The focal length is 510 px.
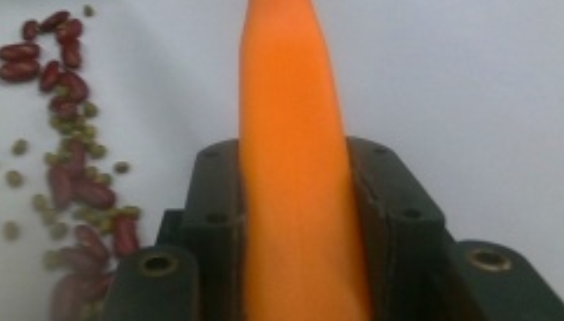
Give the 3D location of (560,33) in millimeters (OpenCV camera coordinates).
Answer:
(142, -65, 268)

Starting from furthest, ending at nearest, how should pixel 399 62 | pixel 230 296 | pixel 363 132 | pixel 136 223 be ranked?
pixel 399 62 > pixel 363 132 > pixel 136 223 > pixel 230 296

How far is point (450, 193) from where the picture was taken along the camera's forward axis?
192 mm

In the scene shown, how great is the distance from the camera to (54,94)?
7.28 inches

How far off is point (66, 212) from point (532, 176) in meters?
0.172

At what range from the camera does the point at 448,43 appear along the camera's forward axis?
0.811 feet

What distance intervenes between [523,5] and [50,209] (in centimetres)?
25.5

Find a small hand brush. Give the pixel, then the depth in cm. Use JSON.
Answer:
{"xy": [289, 176], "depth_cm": 7.6}

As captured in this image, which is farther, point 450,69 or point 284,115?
point 450,69

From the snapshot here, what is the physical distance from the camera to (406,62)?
0.764 ft

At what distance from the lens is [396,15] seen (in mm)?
255

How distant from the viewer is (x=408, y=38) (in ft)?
0.802

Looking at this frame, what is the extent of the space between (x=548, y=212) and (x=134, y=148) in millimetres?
153

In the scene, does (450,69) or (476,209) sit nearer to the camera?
(476,209)

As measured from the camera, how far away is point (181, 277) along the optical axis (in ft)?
0.217

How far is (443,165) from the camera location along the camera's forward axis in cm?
19.9

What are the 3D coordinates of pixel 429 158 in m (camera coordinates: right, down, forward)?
(0.056, -0.001, 0.200)

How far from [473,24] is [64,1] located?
197 millimetres
